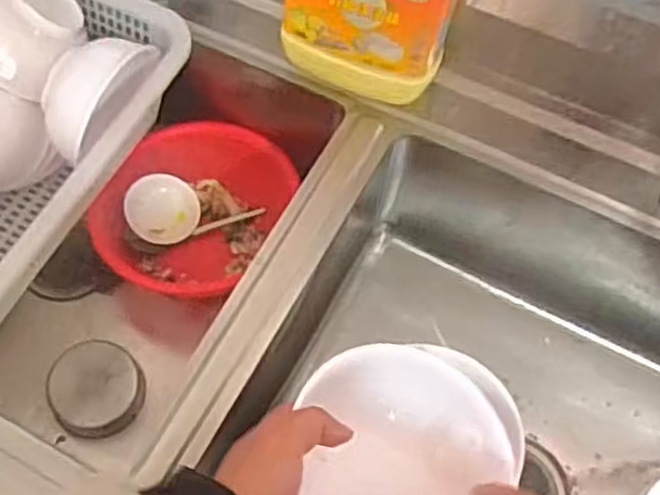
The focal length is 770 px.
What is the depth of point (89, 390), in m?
0.780
